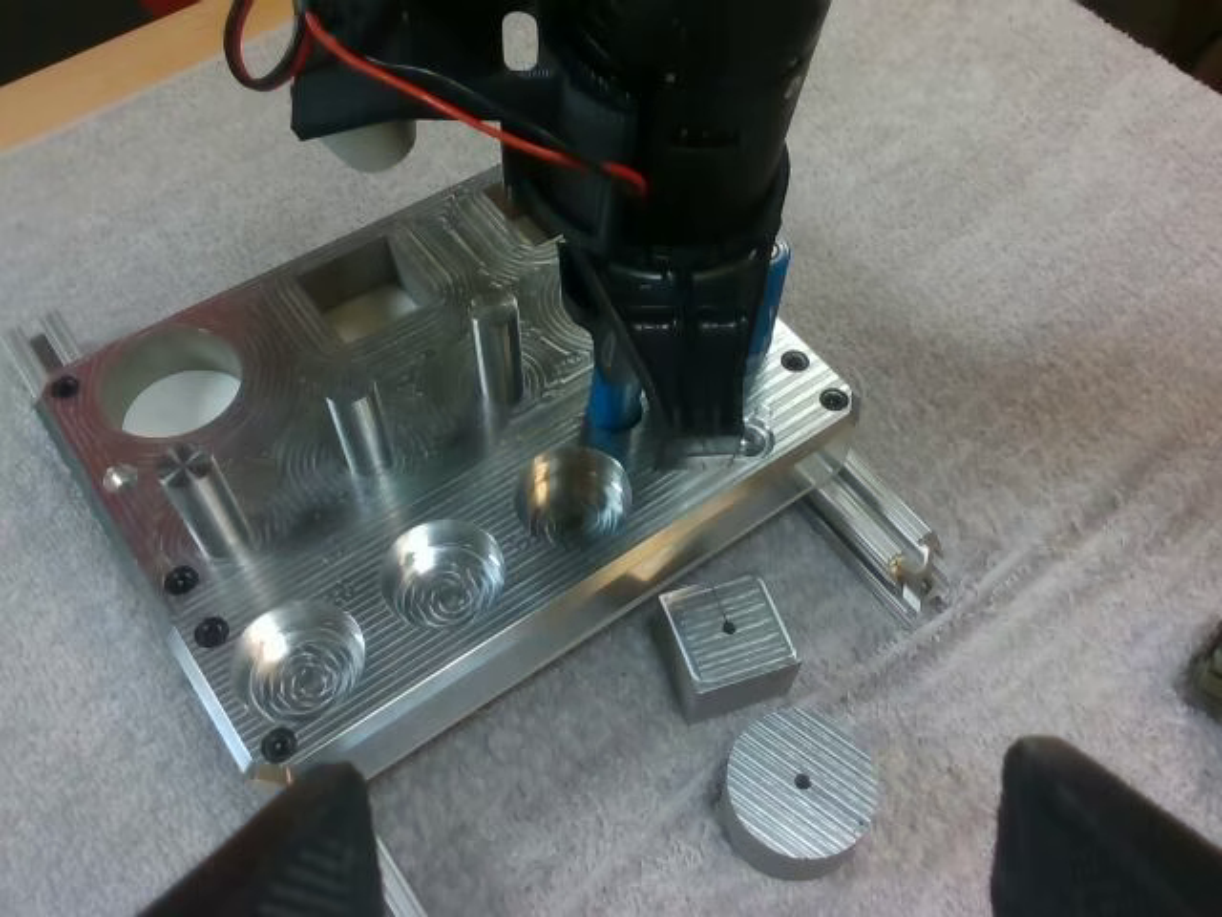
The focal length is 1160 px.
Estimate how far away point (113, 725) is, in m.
0.411
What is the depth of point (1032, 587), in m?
0.451
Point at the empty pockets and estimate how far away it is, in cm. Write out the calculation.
Pixel: (449, 572)
Endpoints: (382, 574), (505, 574)
Apparent size = 505 - 382 = 123 px
True size ~ 4.0 cm
Depth = focal length * true size / apparent size = 1160 * 4.0 / 123 = 37.7 cm
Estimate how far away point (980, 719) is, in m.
0.422
